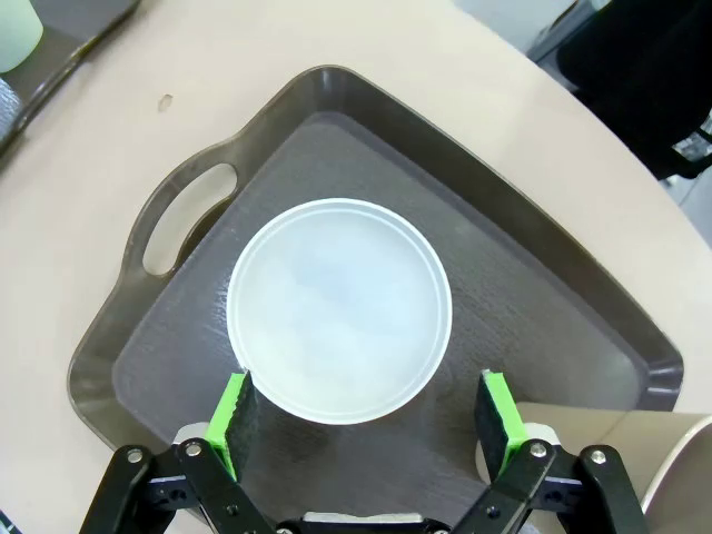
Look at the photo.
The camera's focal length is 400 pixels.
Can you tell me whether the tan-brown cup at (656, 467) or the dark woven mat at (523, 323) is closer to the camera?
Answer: tan-brown cup
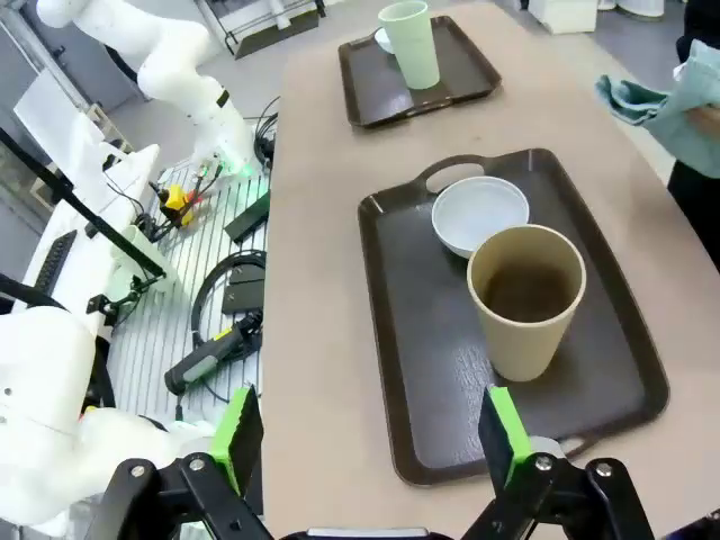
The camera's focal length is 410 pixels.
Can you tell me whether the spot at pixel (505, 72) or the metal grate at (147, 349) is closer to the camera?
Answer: spot at pixel (505, 72)
